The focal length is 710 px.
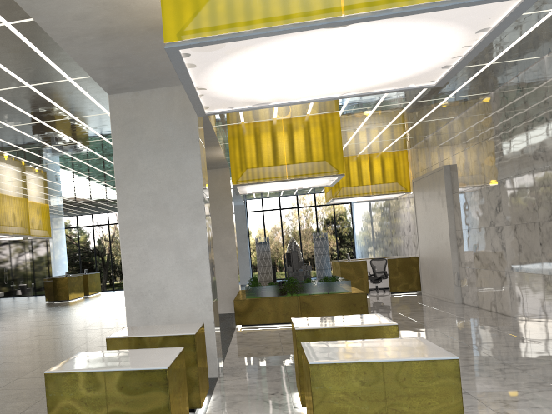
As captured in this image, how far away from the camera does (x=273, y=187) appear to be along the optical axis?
75.0ft

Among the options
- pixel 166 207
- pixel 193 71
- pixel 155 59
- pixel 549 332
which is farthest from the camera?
pixel 549 332

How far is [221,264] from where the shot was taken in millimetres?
26765

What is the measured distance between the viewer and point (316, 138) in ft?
69.4

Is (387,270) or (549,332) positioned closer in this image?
(549,332)

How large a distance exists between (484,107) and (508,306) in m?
5.40

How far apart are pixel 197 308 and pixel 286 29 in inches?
292

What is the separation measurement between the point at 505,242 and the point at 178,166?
1099cm

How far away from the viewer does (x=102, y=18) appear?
9.06 m

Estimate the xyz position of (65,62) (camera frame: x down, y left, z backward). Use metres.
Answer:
(-2.65, 3.70, -12.51)

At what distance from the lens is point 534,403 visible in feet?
33.8

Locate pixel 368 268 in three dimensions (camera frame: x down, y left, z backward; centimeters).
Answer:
(287, -405, -3503)

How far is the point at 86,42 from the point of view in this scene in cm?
989

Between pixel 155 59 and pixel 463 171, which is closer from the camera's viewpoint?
pixel 155 59

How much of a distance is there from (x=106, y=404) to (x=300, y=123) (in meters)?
15.1

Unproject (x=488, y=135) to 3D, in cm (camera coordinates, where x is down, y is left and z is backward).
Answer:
(-189, -548, -2179)

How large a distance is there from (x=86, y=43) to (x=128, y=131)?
131 inches

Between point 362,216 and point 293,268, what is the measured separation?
2338 centimetres

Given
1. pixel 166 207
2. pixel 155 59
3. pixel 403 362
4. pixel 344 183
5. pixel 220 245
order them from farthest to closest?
pixel 344 183 > pixel 220 245 > pixel 166 207 > pixel 155 59 > pixel 403 362

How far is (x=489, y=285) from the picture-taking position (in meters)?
22.6

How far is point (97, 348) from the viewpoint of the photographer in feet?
58.4

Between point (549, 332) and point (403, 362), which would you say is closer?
point (403, 362)

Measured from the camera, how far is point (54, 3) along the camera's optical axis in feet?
27.1
